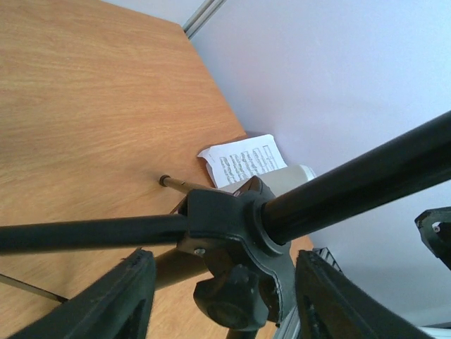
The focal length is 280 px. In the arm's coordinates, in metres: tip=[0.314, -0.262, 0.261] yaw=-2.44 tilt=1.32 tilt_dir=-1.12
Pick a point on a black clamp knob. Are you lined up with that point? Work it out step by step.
Black clamp knob: pixel (227, 298)
Where the gripper would land if lowered vertically: (222, 266)
Offset right in the image ≈ 0.004 m
Offset up in the image ≈ -0.009 m
Image right, in the arm's axes = (cos(yaw), sin(yaw)) = (cos(-2.44), sin(-2.44)) = (-0.764, -0.645)
Image up, in the arm's axes = (-sin(yaw), cos(yaw)) = (0.645, -0.764)
Move = offset right · image right + offset up · image up = 0.004 · (-0.764, -0.645) + (-0.009) · (0.645, -0.764) = (-0.009, 0.004) m
New position = tip + move = (0.314, -0.262) + (-0.009, 0.004) = (0.305, -0.258) m
Length of the move = √((-0.009)² + 0.004²) = 0.010 m
Lined up (within 0.02 m)? 0.010 < 0.02, so yes
